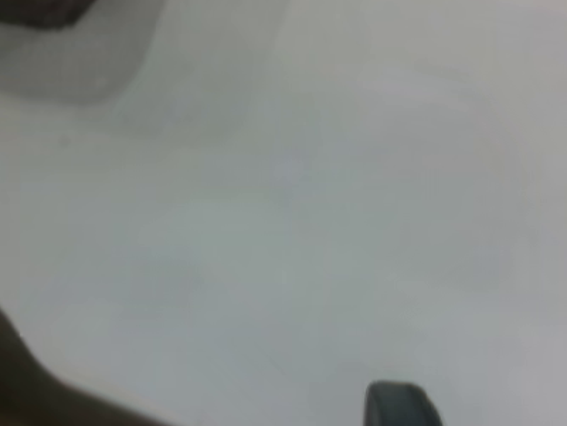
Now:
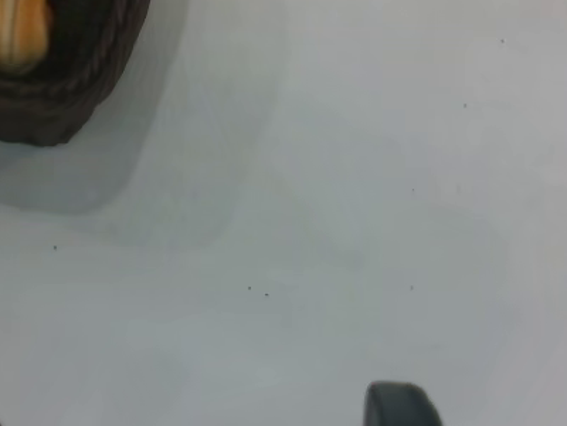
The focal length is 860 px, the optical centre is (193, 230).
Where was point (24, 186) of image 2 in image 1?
[29, 74]
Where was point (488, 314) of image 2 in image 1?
[519, 210]
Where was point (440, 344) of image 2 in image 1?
[466, 242]
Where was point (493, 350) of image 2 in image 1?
[523, 248]
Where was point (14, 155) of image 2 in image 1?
[18, 40]
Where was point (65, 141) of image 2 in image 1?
[71, 23]
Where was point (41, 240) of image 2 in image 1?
[48, 133]
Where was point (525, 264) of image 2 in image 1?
[562, 157]
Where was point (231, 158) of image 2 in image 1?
[250, 42]
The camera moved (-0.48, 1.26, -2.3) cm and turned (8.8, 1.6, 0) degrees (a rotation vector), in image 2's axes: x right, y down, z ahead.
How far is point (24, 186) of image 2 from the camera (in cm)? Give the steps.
Same point in image 1: (29, 74)
Lens distortion: small
Without the rotation = (29, 74) rotated by (-8.8, -1.6, 0) degrees = (7, 207)
Parallax in y = 207 - 186 = 21 px
Pixels from centre = 207 - 230 = -23 px
Depth = (focal length * move down - pixels from centre * move ahead) / parallax = (860 * 1.26 - (-23) * (-2.3)) / 21 = (1083.6 - 52.9) / 21 = 1030.7 / 21 = 49.1 cm
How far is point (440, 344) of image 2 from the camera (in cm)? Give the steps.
Same point in image 1: (466, 242)
Lens distortion: small
Without the rotation = (466, 242) rotated by (-8.8, -1.6, 0) degrees = (443, 375)
Parallax in y = 375 - 344 = 31 px
Pixels from centre = 375 - 230 = 145 px
Depth = (focal length * move down - pixels from centre * move ahead) / parallax = (860 * 1.26 - 145 * (-2.3)) / 31 = (1083.6 - (-333.5)) / 31 = 1417.1 / 31 = 45.7 cm
